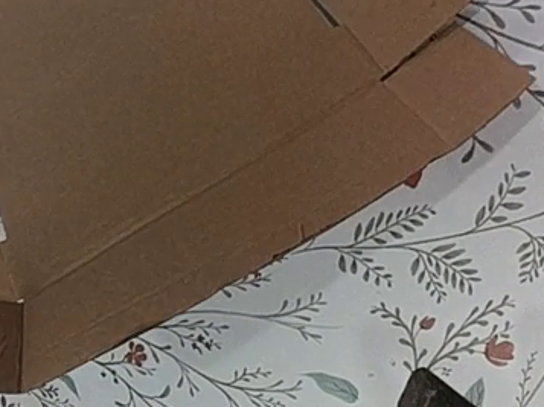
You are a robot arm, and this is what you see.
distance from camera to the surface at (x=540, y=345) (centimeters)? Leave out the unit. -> 18.4
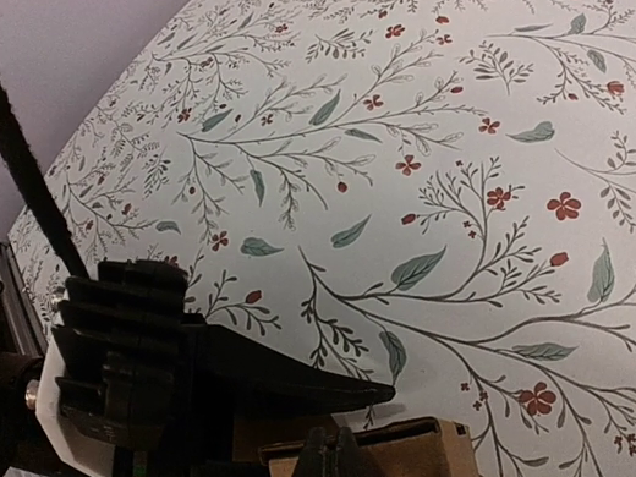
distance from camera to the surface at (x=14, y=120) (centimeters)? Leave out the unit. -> 7.2
